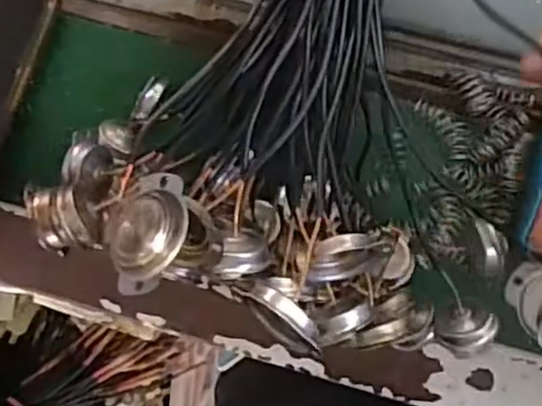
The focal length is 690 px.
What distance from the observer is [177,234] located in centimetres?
22.1

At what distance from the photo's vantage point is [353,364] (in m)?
0.35

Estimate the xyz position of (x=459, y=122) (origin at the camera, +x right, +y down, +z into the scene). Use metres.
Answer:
(0.088, -0.037, 0.316)

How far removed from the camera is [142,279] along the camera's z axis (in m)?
0.21

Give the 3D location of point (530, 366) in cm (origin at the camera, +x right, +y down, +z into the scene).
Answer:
(12.2, 7.6, 32.5)

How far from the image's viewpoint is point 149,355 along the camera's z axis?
26.85 inches

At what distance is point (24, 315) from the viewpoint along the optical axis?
0.71 metres

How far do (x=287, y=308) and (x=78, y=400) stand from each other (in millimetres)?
544

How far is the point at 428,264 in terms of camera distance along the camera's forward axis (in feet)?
1.07

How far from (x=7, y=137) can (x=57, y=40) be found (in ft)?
0.18

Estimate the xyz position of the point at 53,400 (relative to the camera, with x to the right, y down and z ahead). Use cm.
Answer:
(-20.6, 18.7, 69.8)

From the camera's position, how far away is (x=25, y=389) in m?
0.71

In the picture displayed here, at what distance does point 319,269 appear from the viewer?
0.25 metres

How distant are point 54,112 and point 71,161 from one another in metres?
0.07

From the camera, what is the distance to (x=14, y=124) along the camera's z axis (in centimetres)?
35.1
